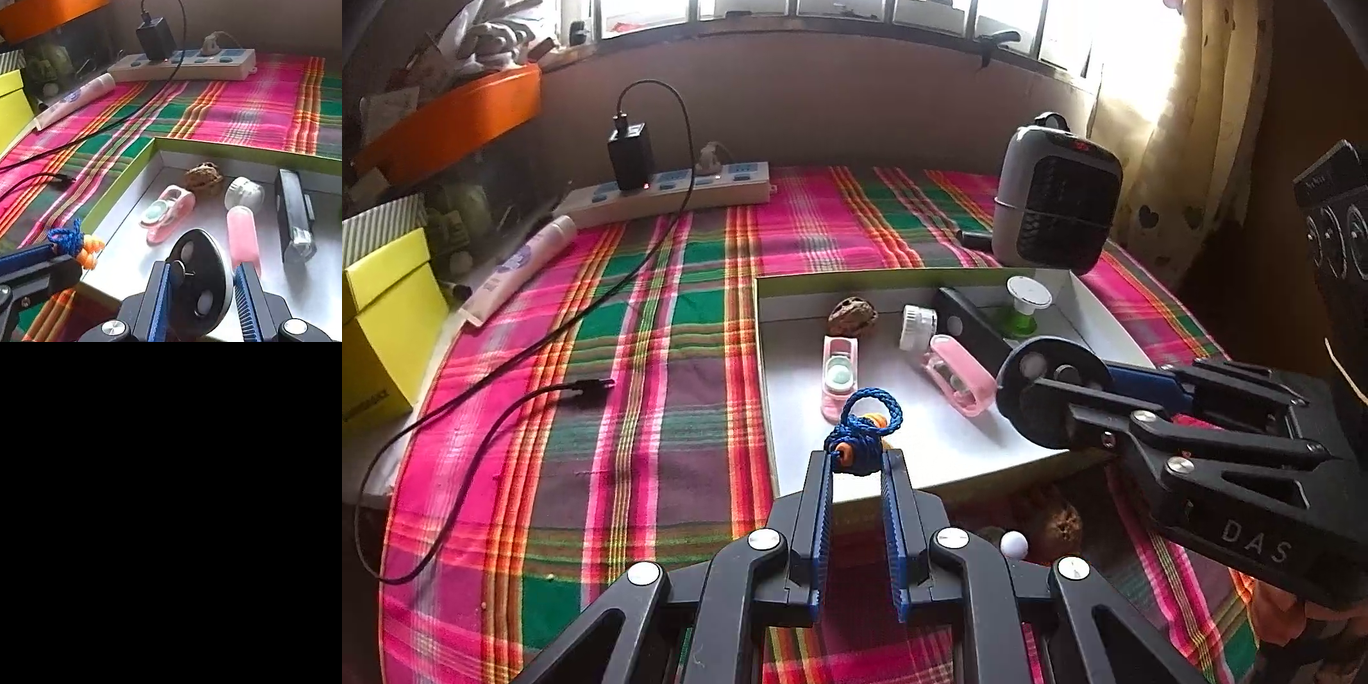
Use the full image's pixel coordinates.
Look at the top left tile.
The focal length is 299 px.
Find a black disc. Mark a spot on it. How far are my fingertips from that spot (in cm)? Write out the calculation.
Where the fingertips would meet: at (202, 277), depth ≈ 12.9 cm
Black disc: at (200, 290), depth ≈ 10.8 cm
Forward = object depth − fingertip depth = 10.8 − 12.9 = -2.1 cm
Right of the fingertips ≈ -0.1 cm
Down from the fingertips ≈ -0.1 cm
Total distance = √(forward² + right² + down²) = √((-2.1)² + (-0.1)² + (-0.1)²) = 2.1 cm
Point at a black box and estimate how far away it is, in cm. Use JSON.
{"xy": [292, 217], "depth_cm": 18.2}
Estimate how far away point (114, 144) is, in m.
0.34
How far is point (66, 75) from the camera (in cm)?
52.1
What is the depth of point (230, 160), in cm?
24.4
